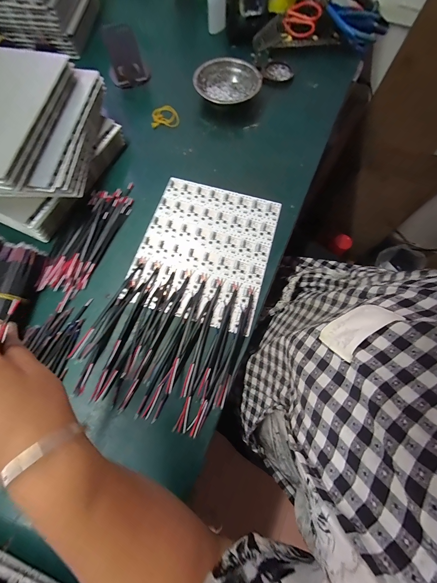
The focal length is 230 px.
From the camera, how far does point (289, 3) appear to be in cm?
50.2

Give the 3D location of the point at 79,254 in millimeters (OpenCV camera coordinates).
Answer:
(-217, -58, 362)

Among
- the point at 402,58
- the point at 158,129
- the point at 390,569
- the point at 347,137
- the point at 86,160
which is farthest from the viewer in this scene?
the point at 347,137

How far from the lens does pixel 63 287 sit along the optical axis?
1.153 ft

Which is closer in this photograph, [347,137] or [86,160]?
[86,160]

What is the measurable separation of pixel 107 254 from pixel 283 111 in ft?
1.396

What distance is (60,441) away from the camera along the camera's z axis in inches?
6.57

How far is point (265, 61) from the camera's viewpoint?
0.502 meters

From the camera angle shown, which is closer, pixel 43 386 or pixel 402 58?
pixel 43 386

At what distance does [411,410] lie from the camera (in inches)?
6.00

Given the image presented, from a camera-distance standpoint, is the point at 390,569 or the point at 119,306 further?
the point at 119,306

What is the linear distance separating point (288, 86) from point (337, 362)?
0.552 m

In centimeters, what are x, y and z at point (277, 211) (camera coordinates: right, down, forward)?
(10.1, -13.7, 39.9)

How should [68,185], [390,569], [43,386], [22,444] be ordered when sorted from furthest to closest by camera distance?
[68,185] > [43,386] > [22,444] > [390,569]

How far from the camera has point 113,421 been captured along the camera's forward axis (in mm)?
300

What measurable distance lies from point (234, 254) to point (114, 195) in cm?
23.1

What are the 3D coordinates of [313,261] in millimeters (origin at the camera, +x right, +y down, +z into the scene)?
(184, -57, 450)

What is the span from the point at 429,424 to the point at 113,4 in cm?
104.4

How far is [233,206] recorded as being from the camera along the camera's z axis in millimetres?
403

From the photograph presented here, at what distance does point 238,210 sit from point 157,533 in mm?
408

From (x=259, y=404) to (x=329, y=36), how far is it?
2.307 ft

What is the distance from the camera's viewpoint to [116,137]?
0.421 meters

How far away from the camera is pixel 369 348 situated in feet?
0.614
